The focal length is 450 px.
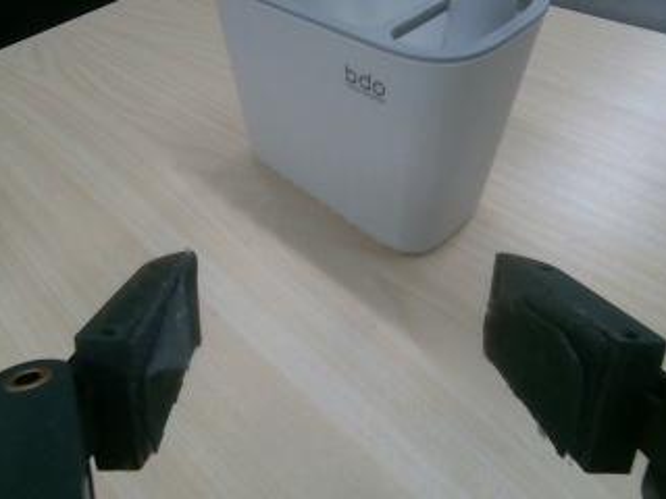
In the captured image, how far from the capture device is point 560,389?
0.078m

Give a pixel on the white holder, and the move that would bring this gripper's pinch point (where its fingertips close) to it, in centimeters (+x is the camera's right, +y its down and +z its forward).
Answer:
[381, 115], offset (1.8, -5.9, 6.7)

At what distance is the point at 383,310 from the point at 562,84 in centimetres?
23.4

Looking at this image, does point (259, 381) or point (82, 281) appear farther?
point (82, 281)

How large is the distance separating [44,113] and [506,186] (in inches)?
13.36

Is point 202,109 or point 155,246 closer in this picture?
point 155,246

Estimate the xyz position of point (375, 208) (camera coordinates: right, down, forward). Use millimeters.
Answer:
(20, -20, 225)

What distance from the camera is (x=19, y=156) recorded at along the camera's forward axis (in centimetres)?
30.3

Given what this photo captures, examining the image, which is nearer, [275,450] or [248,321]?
[275,450]

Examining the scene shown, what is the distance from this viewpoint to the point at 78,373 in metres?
0.064

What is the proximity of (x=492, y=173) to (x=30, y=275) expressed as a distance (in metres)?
0.274

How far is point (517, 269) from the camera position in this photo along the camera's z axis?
3.58 inches

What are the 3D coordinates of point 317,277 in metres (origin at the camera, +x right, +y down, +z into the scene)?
(-0.009, 0.015, 0.236)

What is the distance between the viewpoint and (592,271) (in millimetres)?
235

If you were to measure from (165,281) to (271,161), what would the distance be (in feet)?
0.669

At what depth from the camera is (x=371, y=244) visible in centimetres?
24.9

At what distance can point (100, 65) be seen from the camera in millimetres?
377

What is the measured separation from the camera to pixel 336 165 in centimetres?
22.5
